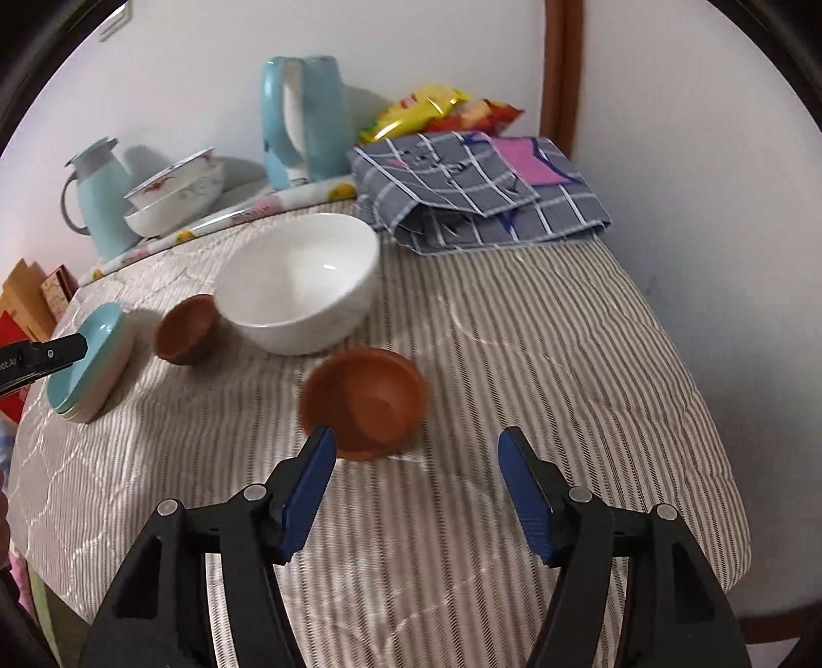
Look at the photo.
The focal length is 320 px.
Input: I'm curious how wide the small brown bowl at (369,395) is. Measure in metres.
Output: Probably around 0.071 metres.
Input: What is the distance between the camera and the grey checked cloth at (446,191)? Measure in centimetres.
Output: That's 29.2 centimetres.
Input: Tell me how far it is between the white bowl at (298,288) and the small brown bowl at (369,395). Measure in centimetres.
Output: The distance is about 11.7 centimetres.
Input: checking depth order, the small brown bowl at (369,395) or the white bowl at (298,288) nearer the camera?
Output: The small brown bowl is closest.
